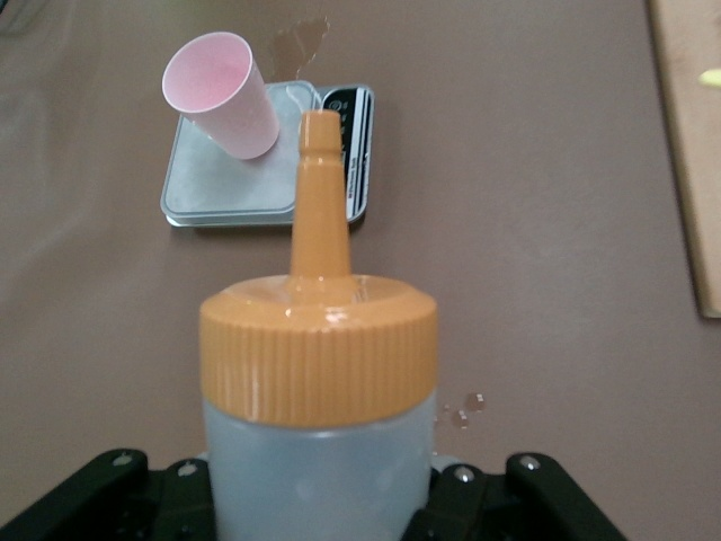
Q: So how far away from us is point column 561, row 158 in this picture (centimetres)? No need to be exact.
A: 38 cm
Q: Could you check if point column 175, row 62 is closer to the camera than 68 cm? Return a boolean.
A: true
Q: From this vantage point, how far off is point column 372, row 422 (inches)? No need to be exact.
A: 3 in
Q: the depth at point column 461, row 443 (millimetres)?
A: 330 mm
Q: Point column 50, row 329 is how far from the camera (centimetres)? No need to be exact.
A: 44 cm
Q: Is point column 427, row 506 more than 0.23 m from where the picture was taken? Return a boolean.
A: false
